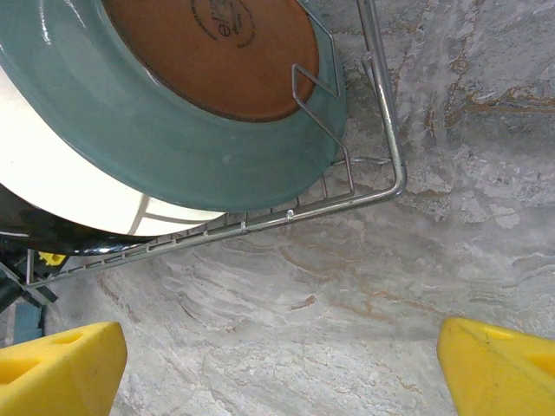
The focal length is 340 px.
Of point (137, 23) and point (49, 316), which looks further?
point (49, 316)

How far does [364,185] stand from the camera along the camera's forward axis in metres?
0.249

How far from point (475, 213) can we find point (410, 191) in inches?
1.64

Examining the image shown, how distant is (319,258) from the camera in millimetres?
262

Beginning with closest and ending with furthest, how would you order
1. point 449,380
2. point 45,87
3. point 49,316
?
point 449,380 < point 45,87 < point 49,316

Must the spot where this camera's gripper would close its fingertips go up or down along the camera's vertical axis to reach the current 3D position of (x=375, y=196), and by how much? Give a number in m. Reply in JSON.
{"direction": "up", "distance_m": 0.040}

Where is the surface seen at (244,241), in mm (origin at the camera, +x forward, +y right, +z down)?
(310, -32, 30)

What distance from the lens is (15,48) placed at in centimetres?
14.1

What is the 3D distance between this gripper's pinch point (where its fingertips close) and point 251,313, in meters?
0.209

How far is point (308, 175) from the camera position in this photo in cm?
21.6

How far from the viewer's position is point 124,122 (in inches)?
6.04

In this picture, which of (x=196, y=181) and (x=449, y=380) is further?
(x=196, y=181)

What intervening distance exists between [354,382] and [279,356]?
0.064m

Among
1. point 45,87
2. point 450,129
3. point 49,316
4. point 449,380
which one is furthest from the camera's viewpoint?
point 49,316

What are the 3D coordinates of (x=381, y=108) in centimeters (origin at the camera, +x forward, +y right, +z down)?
(12.7, 3.9, -3.7)

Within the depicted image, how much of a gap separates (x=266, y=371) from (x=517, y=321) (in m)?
0.183

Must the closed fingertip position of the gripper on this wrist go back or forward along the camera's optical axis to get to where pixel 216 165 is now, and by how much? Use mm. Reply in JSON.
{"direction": "forward", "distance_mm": 81}

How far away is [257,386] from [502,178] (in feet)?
0.779

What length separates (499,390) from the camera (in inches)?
2.76

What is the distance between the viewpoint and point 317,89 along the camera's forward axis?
0.721 feet

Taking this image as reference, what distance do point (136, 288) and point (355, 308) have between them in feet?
0.900

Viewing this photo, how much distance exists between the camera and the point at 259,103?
189 mm

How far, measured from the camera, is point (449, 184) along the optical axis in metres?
0.215

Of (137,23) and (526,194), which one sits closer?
(137,23)

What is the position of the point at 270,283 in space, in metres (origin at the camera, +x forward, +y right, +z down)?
(0.286, -0.006, 0.064)

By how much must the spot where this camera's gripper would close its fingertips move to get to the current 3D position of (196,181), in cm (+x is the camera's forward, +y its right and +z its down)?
(7.7, -4.2, -4.9)

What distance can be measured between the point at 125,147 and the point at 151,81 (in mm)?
34
